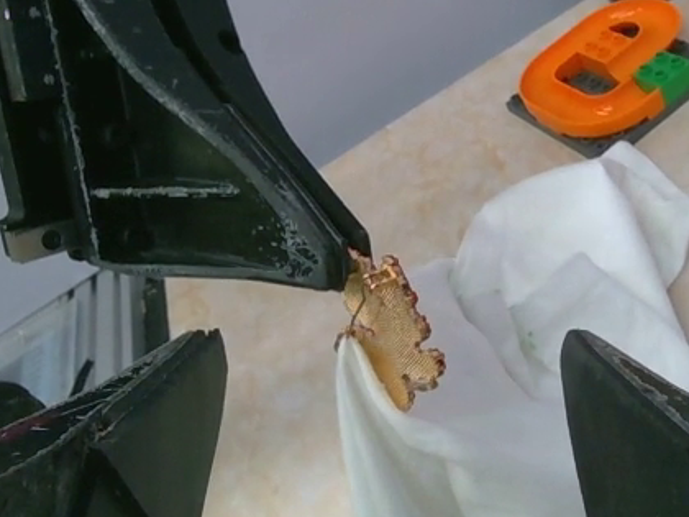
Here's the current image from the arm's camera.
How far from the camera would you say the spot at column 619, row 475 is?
0.107 m.
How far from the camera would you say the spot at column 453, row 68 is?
0.738 m.
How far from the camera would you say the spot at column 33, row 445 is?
0.089 m.
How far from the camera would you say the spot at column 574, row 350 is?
0.136 m.
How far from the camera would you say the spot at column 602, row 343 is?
0.129 m.
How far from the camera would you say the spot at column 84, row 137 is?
0.204 m.
